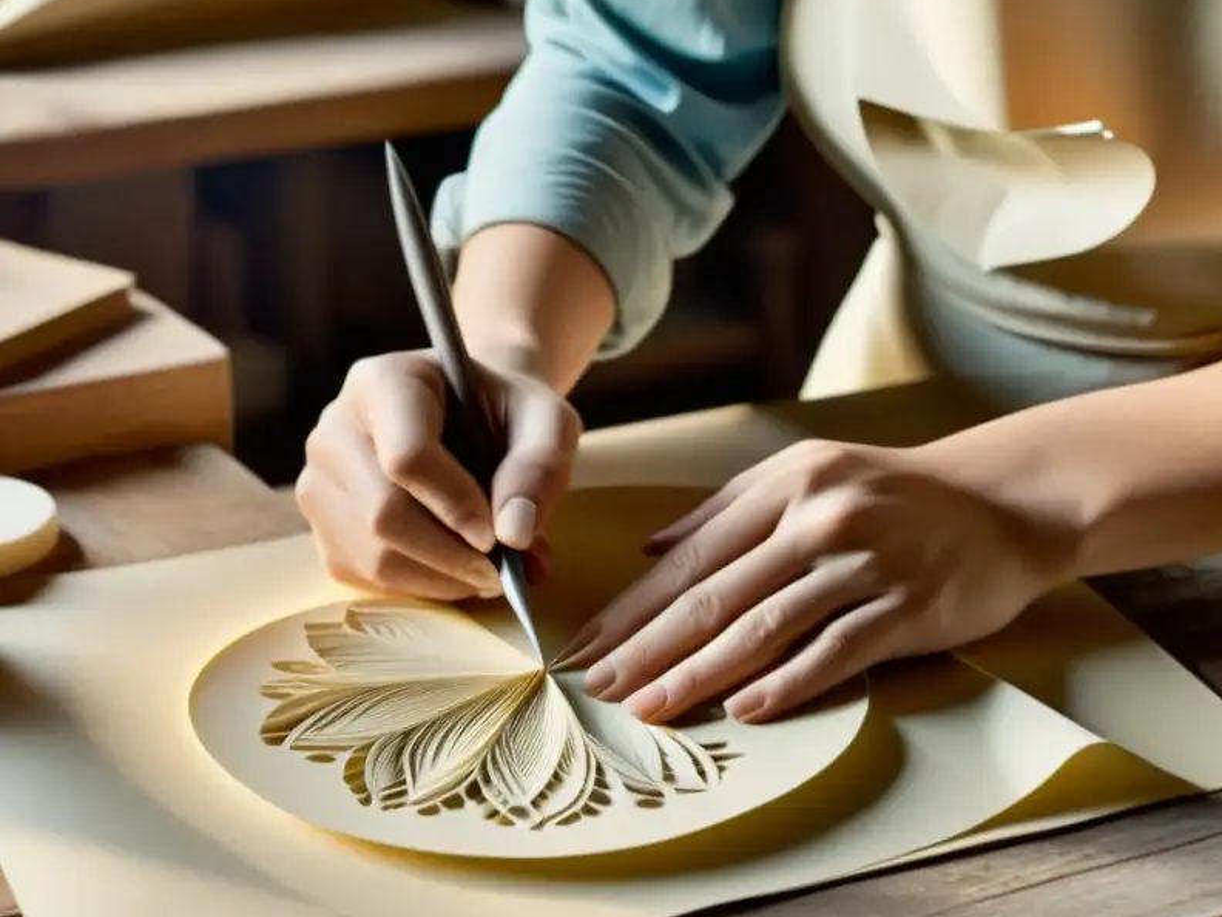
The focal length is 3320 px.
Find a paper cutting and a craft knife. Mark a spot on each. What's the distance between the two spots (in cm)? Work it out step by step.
Paper cutting: at (491, 717), depth ~ 117.2 cm
Craft knife: at (460, 377), depth ~ 124.8 cm
Gap across the image ~ 12.5 cm
Depth gap = 124.8 - 117.2 = 7.6 cm
Straight-line distance = sqrt(gap across the image**2 + depth gap**2) = sqrt(12.5**2 + 7.6**2) = 14.6 cm
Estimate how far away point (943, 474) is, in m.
1.244
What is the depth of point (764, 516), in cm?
122.4
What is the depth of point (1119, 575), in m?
1.302
